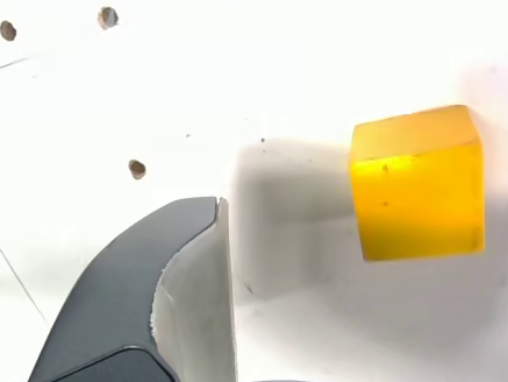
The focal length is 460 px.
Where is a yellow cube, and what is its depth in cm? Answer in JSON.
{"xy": [419, 183], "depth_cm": 15.0}
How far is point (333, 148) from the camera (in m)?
0.19
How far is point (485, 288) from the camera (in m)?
0.21
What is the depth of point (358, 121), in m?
0.18
